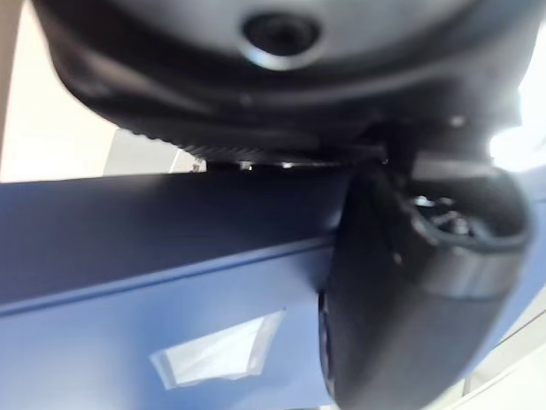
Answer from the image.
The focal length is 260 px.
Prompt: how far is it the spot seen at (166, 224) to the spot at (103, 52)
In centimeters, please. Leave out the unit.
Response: 4.1

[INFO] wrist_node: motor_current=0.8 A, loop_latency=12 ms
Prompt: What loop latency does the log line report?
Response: 12 ms

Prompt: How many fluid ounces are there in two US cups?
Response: Two US cups hold 16 US fluid ounces.

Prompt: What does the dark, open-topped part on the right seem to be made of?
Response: Probably black plastic

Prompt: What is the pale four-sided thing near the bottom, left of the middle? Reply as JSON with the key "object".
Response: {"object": "white patch, possibly a label or a reflection"}

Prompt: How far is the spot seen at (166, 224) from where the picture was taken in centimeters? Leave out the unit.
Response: 7.4

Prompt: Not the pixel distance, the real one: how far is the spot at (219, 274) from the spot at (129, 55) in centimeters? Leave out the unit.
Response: 5.0

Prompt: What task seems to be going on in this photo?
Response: The gripper seems to be reaching toward or working close to something, though the exact task isn't clear.

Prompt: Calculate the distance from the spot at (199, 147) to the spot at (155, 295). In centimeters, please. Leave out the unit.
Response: 3.9

